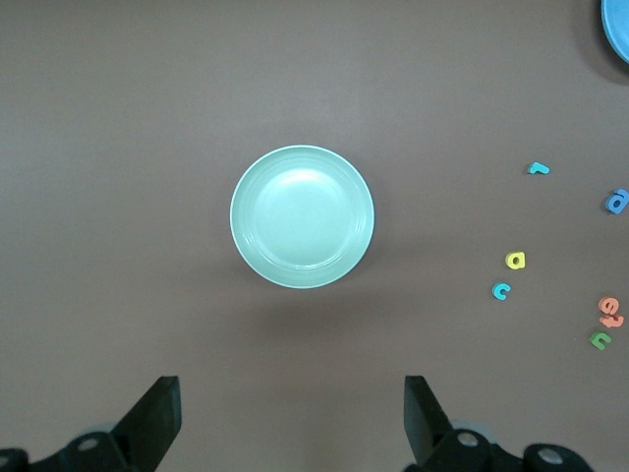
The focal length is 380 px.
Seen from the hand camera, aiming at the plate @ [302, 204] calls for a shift up.
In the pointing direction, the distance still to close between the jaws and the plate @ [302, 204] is 38.3 centimetres.
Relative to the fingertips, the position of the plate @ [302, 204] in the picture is higher.
